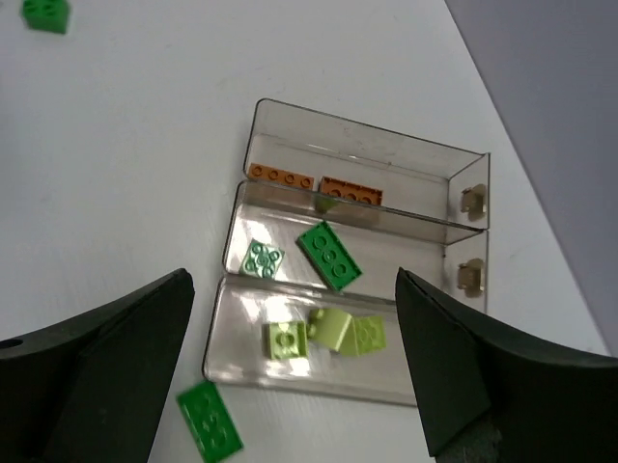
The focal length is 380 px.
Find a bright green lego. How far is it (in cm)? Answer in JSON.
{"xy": [207, 417], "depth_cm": 31.0}
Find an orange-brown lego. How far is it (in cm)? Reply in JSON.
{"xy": [282, 174], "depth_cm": 36.9}
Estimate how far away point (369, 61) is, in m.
0.436
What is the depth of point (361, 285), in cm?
37.3
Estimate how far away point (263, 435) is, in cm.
32.4
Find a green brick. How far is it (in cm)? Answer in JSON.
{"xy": [323, 248], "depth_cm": 36.0}
